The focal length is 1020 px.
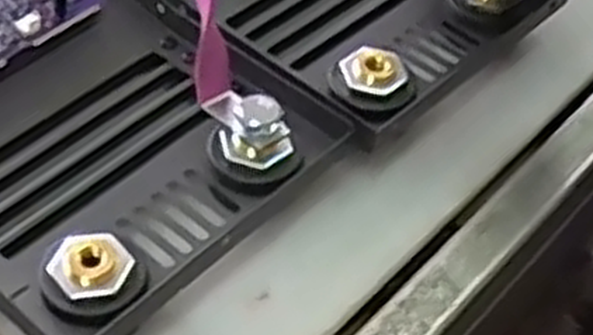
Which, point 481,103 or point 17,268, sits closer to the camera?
point 17,268

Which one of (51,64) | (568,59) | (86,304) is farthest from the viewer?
(568,59)

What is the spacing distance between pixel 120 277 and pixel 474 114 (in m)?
0.20

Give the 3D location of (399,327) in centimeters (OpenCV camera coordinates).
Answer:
(3.8, 5.9, 38.3)

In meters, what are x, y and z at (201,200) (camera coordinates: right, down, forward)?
(-0.037, 0.013, 0.400)

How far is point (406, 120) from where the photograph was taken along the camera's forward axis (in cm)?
46.2

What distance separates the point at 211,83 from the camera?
1.347 feet

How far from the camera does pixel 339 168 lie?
0.44 metres

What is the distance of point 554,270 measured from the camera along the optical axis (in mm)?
1148

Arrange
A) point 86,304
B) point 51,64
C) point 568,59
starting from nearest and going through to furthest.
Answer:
point 86,304, point 51,64, point 568,59

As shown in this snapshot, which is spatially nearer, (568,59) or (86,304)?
(86,304)

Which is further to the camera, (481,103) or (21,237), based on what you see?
(481,103)

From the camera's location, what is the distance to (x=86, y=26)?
463 millimetres

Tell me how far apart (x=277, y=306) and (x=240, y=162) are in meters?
0.06

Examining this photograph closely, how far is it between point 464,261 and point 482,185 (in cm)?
6.1

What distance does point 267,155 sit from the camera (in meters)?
0.41

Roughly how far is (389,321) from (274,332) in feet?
0.14

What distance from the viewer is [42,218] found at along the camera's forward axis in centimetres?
39.2

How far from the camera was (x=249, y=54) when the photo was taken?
1.423 feet

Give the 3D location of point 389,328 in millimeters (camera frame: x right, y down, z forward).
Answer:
(34, 59, 381)

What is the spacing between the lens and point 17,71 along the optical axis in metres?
0.44

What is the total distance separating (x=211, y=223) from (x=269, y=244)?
0.088ft

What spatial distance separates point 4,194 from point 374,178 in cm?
15.5
